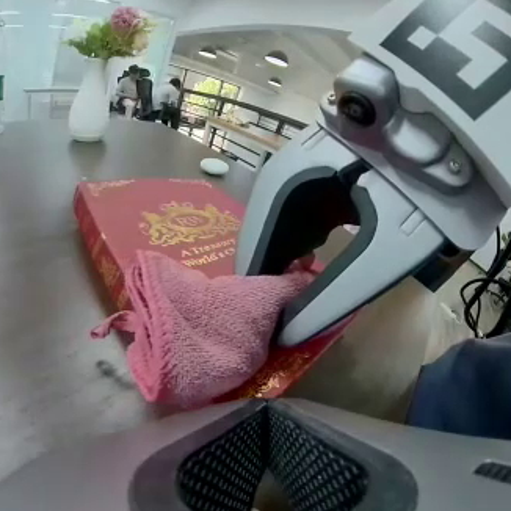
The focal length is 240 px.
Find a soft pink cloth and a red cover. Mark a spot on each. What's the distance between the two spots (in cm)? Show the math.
Soft pink cloth: pixel (202, 331), depth ≈ 10.6 cm
Red cover: pixel (182, 220), depth ≈ 21.7 cm
Difference across the image ≈ 9.8 cm
Depth difference = 21.7 - 10.6 = 11.1 cm
Straight-line distance = √(difference across the image² + depth difference²) = √(9.8² + 11.1²) = 14.8 cm
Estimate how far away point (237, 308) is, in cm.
11.6
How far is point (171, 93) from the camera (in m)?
3.575
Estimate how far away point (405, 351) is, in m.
0.257
